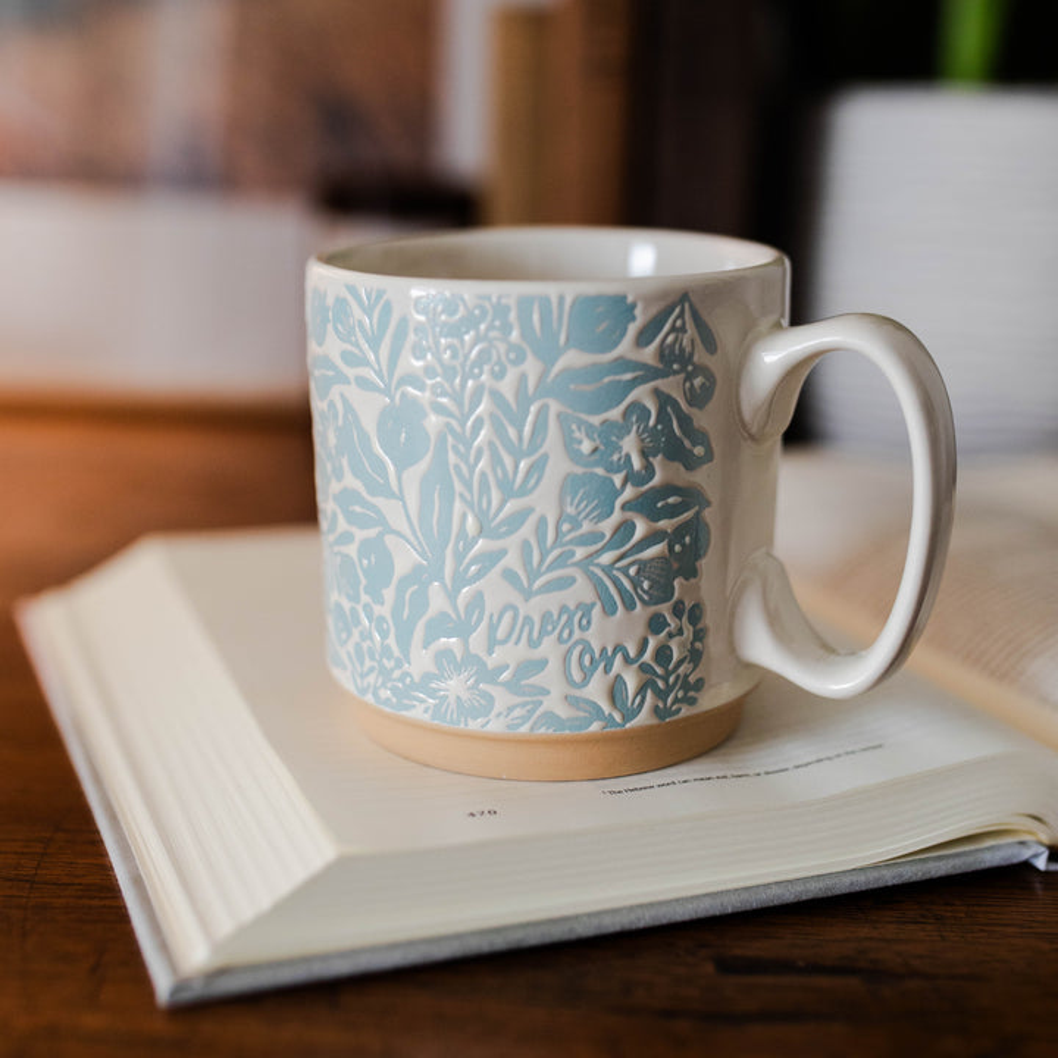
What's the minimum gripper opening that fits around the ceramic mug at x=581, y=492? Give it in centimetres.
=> 11.8 cm
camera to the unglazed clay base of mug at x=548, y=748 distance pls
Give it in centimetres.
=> 37.1 cm
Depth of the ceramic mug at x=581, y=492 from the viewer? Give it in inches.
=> 14.1 in
